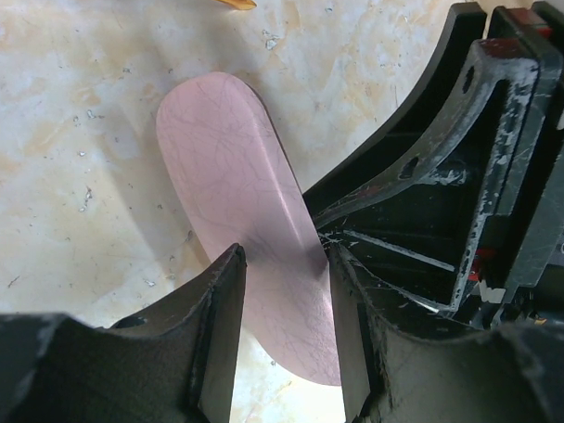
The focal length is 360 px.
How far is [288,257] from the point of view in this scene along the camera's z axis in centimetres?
14.4

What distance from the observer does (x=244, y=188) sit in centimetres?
13.8

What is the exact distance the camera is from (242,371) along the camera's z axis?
22.2cm

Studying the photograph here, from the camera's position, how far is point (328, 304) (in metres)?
0.151

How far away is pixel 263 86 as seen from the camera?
0.724 ft

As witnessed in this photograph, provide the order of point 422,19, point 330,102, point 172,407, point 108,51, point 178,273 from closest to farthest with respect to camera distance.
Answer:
1. point 172,407
2. point 108,51
3. point 178,273
4. point 330,102
5. point 422,19

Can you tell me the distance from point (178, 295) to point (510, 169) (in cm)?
9.9

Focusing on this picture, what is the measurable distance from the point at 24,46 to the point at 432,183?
176 mm

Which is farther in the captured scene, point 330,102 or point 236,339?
point 330,102

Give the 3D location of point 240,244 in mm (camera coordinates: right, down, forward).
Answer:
(-17, 14, 152)

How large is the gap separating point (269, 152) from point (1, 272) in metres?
0.127

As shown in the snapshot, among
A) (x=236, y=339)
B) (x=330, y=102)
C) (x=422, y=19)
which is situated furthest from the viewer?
(x=422, y=19)

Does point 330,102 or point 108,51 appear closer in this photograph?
point 108,51

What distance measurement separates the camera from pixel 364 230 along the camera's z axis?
0.152 m

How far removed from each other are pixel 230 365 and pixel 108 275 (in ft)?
0.330

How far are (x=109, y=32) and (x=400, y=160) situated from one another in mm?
149

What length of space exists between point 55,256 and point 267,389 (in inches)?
5.86

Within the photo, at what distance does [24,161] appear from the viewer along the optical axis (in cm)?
15.7

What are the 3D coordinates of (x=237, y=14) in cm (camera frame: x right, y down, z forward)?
(-2.6, -11.5, 20.9)

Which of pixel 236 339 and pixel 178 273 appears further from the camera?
pixel 178 273

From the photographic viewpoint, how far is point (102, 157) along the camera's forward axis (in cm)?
17.4

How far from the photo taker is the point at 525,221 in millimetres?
114

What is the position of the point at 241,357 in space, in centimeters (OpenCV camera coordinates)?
(-2.4, 8.9, 22.1)
